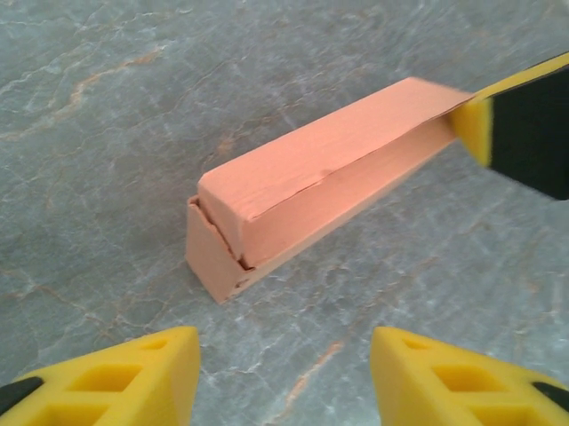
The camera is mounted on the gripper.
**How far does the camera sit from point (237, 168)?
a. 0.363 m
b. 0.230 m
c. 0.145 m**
c.

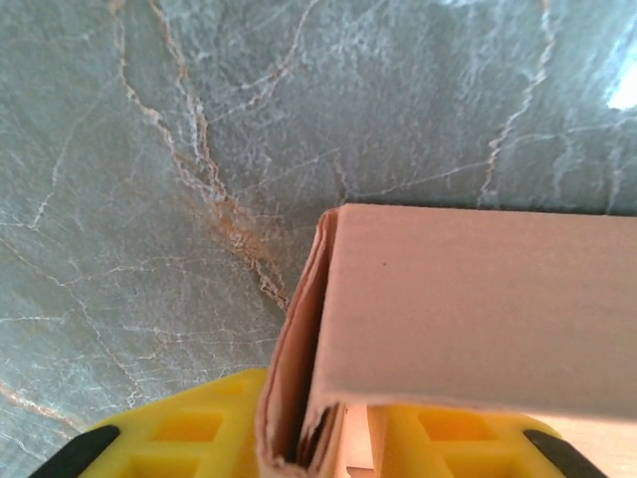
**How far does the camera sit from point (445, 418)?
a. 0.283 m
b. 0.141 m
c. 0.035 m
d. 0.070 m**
d.

